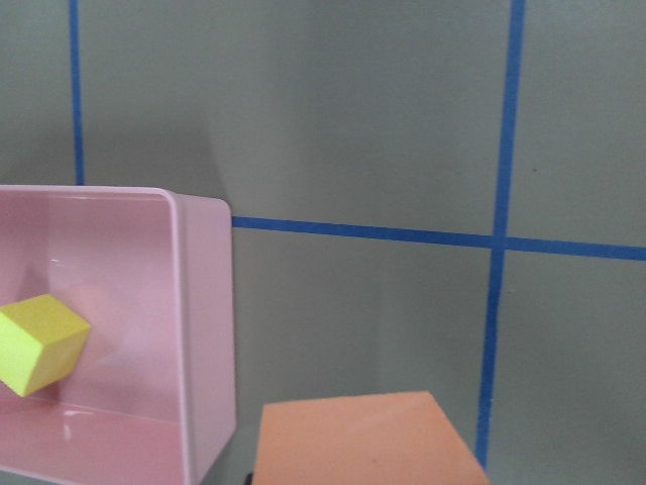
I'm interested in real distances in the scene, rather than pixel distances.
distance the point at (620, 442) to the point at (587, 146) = 0.230 m
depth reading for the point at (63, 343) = 0.440 m
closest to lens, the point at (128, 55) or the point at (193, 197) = the point at (193, 197)
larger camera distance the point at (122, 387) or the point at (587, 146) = the point at (122, 387)
